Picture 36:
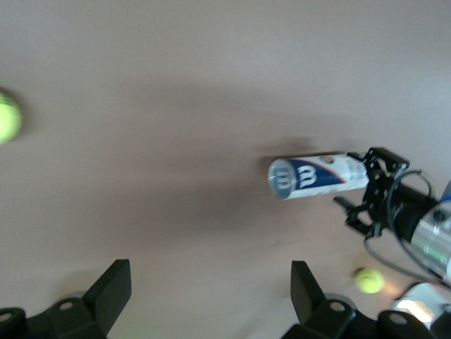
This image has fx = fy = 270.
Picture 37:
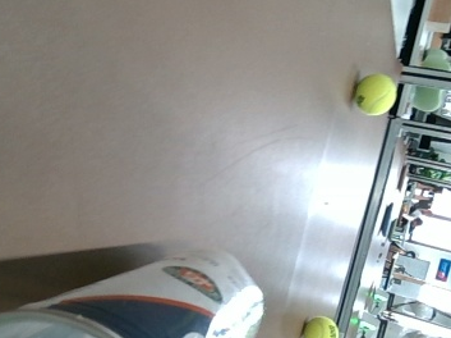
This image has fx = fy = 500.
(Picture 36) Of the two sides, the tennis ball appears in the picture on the right.
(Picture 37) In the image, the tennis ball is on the right.
